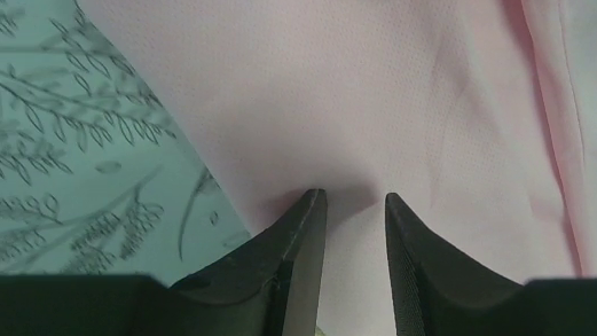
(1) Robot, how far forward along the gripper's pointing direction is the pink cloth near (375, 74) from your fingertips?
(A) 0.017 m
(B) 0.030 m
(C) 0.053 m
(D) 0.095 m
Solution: (B) 0.030 m
